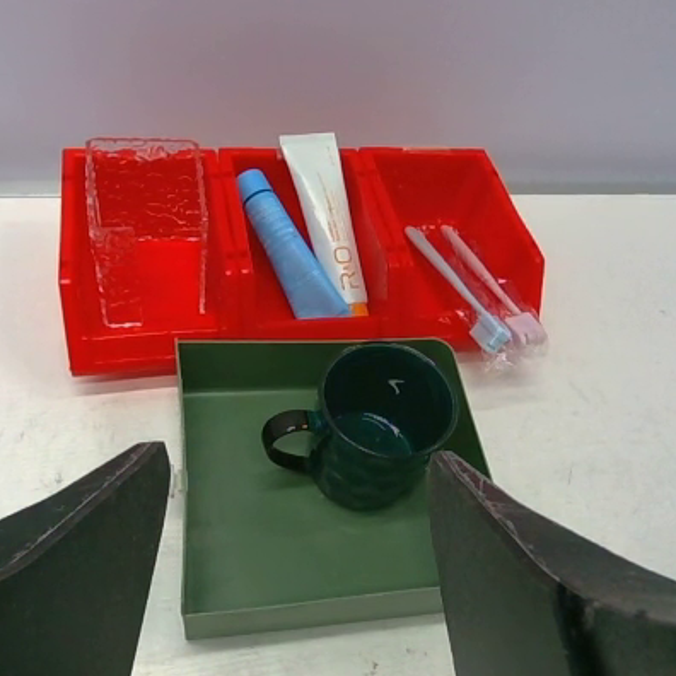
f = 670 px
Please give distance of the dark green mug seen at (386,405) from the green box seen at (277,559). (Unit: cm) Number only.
13.2

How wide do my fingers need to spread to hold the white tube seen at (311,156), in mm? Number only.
36

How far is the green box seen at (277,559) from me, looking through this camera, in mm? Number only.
436

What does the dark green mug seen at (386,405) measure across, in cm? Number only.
11.2

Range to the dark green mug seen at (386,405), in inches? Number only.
19.0

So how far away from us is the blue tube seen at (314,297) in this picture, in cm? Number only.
52.6

